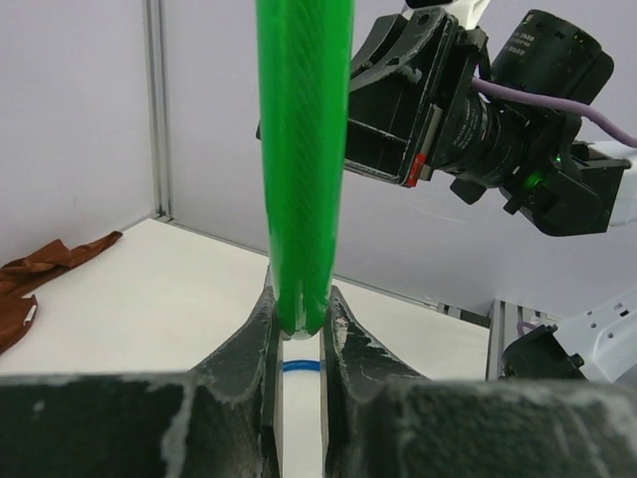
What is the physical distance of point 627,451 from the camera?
0.106 feet

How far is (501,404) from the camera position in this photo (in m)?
0.033

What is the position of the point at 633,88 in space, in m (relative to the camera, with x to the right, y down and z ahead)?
(0.434, -0.208, 0.595)

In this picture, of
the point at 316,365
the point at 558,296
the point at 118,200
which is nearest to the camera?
the point at 316,365

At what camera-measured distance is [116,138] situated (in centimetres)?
80.8

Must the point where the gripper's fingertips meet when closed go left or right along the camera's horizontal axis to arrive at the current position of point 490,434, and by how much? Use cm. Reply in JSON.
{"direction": "right", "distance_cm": 1.8}

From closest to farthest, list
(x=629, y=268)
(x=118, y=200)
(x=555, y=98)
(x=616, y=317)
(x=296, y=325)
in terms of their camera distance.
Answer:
(x=296, y=325) → (x=555, y=98) → (x=616, y=317) → (x=629, y=268) → (x=118, y=200)

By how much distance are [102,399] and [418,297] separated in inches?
33.27

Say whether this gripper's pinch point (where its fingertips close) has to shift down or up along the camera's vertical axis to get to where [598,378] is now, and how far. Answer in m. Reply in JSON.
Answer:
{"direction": "down", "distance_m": 0.118}

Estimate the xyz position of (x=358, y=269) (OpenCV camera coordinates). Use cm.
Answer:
(8.1, 6.1, 86.9)

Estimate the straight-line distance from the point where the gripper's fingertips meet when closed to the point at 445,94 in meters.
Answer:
0.170

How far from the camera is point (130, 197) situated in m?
0.888

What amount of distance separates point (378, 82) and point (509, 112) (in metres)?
0.116

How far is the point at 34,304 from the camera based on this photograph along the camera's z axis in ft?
1.996

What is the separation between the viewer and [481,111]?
0.935 feet

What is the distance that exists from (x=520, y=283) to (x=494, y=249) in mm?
79

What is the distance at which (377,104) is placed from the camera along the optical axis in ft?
0.814

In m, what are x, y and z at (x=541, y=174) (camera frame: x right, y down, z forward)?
(0.164, -0.047, 0.318)

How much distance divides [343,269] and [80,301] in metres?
0.480

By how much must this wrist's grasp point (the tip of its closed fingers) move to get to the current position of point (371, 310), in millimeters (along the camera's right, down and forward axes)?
(93, 100, 569)

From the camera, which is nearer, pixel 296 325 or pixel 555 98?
pixel 296 325

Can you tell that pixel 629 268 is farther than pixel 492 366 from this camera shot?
Yes

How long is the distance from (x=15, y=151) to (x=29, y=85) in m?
0.102

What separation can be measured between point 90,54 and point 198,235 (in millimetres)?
370

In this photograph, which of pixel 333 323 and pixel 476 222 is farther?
pixel 476 222

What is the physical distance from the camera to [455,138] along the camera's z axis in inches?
10.90

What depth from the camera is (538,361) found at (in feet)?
1.475
